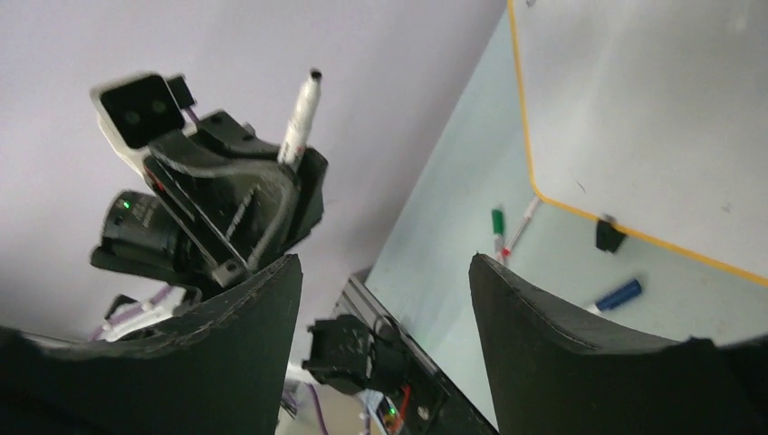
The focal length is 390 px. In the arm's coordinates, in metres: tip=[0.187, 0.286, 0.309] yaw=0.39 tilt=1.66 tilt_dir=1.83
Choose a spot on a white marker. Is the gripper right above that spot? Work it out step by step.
White marker: pixel (300, 124)
Going straight down, the gripper lands at: (732, 430)
Gap right in the image ≈ 0.007 m, ignoring height (the point only appears left of the landing spot because of the viewpoint)
Gap up in the image ≈ 0.047 m
Image right, in the arm's axes = (cos(yaw), sin(yaw)) = (cos(0.39), sin(0.39)) = (0.925, 0.380)
Image up, in the arm's axes = (-sin(yaw), cos(yaw)) = (-0.380, 0.925)
Move = gap right × image right + gap up × image up = 0.007 × (0.925, 0.380) + 0.047 × (-0.380, 0.925) = (-0.011, 0.046) m
New position = tip + move = (0.187, 0.286) + (-0.011, 0.046) = (0.176, 0.332) m
Distance to move = √((-0.011)² + 0.046²) = 0.047 m
Lined up (within 0.02 m)? 0.047 ≥ 0.02, so no
